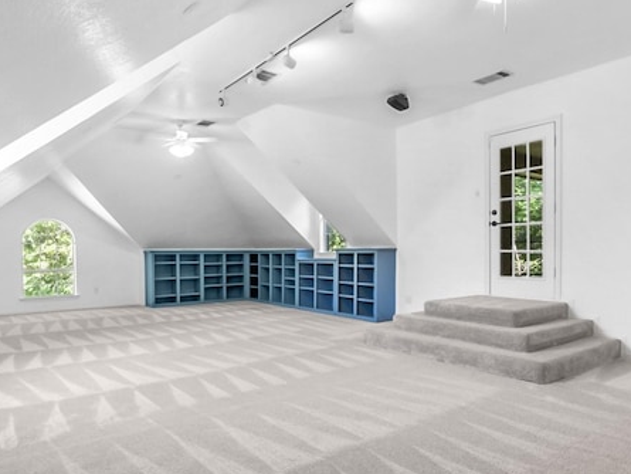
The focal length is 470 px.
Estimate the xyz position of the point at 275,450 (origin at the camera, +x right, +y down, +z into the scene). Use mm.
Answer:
(-222, 1191, 2552)

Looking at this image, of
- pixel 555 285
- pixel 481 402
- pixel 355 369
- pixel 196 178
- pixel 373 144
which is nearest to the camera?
pixel 481 402

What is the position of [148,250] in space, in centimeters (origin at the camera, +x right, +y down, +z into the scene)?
(-340, 29, 948)

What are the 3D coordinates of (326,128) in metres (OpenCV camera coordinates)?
(0.15, -1.43, 6.34)

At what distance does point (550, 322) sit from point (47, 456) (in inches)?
180

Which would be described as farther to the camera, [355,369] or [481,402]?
[355,369]

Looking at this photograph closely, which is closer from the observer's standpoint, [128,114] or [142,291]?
[128,114]

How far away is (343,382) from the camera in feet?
12.8

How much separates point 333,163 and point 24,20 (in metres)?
5.28

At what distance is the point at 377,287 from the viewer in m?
7.08

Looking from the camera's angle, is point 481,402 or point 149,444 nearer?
point 149,444

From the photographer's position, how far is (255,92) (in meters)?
5.39

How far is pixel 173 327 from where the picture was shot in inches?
272

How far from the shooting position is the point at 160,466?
236 centimetres

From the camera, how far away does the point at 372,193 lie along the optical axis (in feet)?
22.6

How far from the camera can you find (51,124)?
4085mm

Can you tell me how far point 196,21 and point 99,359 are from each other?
359 centimetres

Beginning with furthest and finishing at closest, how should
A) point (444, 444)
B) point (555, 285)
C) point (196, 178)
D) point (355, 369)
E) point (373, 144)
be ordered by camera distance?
point (196, 178), point (373, 144), point (555, 285), point (355, 369), point (444, 444)

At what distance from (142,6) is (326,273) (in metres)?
6.82

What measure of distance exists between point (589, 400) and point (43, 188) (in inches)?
361

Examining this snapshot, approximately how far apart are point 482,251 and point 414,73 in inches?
94.6

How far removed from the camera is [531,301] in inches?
208

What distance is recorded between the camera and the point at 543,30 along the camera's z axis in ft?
13.4
